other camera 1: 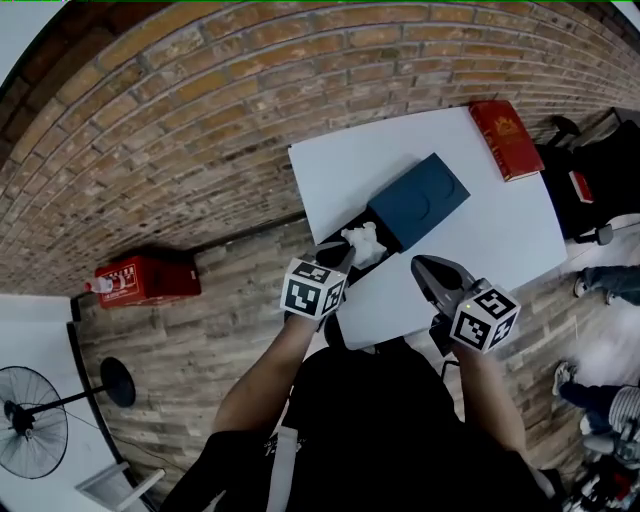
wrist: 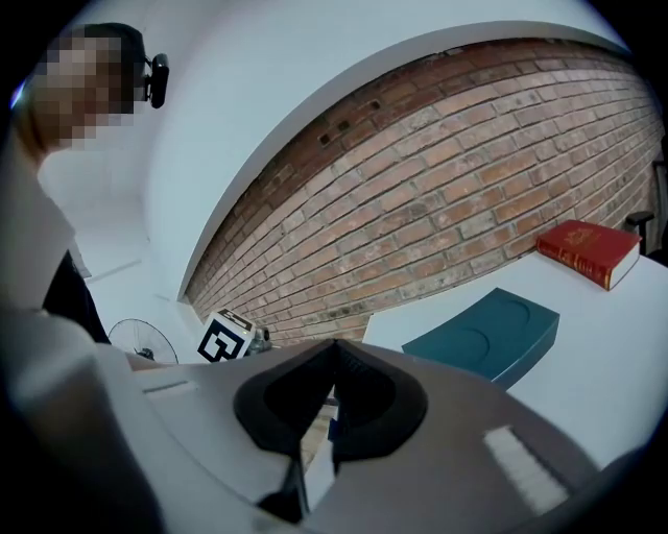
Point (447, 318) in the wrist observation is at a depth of 34.8 centimetres.
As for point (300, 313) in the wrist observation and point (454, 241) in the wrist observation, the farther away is point (300, 313) in the wrist observation.
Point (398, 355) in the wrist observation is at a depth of 8.2 centimetres.
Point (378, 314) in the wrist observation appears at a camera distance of 55.7 centimetres.
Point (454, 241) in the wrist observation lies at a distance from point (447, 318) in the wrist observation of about 22.4 centimetres.
